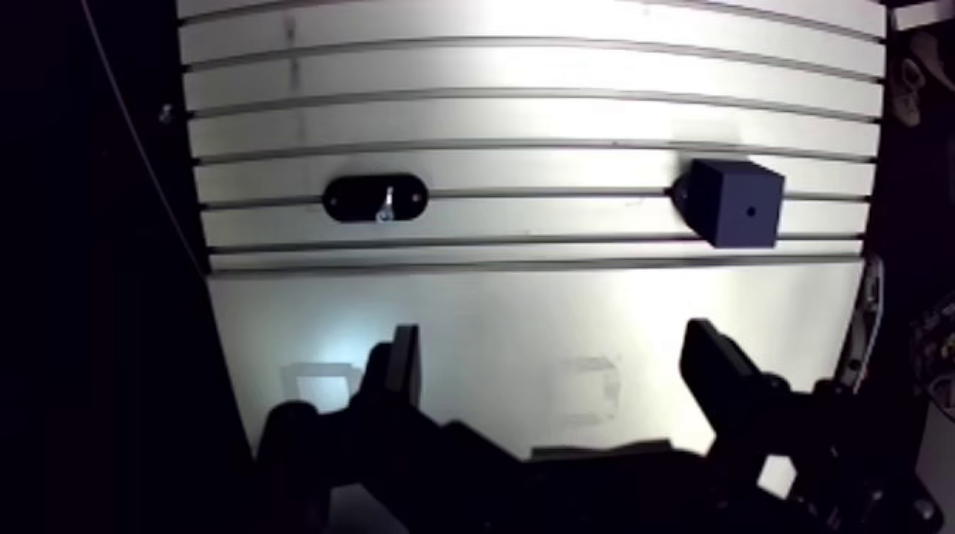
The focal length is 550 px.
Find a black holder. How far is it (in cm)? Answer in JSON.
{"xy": [350, 199], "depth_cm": 52.2}
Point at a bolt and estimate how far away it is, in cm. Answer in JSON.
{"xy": [385, 206], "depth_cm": 49.6}
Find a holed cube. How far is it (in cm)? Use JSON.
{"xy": [731, 203], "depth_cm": 46.9}
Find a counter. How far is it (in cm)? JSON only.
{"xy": [498, 306], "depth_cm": 57.4}
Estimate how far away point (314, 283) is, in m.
0.559
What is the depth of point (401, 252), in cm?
56.0
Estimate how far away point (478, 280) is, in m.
0.561
